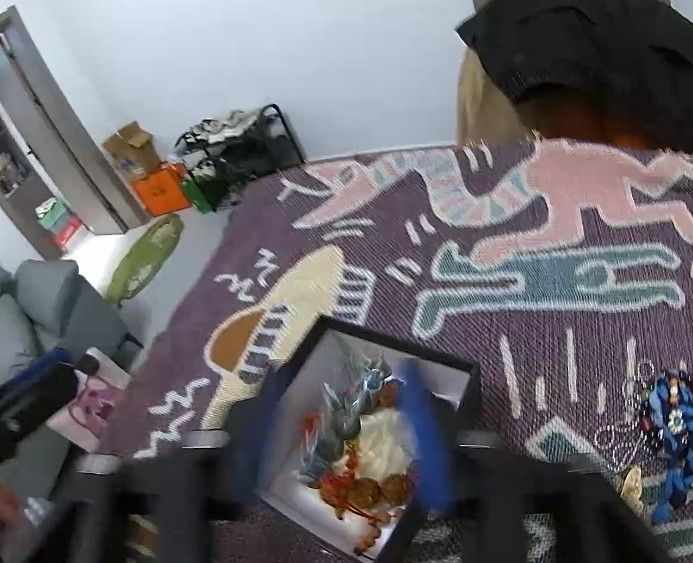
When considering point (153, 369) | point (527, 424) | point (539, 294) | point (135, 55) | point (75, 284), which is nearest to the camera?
point (527, 424)

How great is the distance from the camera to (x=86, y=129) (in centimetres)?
193.6

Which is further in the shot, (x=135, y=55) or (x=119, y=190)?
(x=119, y=190)

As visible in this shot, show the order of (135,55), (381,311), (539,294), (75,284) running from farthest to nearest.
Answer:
(135,55) > (75,284) > (381,311) > (539,294)

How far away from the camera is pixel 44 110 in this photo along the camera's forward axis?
1709 mm

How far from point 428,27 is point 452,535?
1628 millimetres

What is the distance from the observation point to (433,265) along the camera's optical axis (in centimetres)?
30.5

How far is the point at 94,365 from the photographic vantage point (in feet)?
3.795

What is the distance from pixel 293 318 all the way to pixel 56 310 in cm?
133.3

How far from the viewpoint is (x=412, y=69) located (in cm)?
140.8

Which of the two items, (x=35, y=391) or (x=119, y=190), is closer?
(x=35, y=391)

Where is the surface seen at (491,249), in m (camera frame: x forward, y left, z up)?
(0.296, -0.124, 0.027)

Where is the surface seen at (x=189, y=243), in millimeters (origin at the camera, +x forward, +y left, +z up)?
(2015, 922, 221)

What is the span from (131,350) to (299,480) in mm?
1664

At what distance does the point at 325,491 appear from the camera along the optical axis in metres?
0.182

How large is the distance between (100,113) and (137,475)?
280.2cm

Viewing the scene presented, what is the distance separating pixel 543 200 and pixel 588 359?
170mm

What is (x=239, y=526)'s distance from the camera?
0.660 feet

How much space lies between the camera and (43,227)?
2.554m

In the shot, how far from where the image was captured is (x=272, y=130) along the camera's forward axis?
1.732 metres

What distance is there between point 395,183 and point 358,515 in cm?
32.7

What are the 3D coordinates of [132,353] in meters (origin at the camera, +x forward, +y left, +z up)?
(1.507, 1.014, -0.347)

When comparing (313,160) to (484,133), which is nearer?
(484,133)
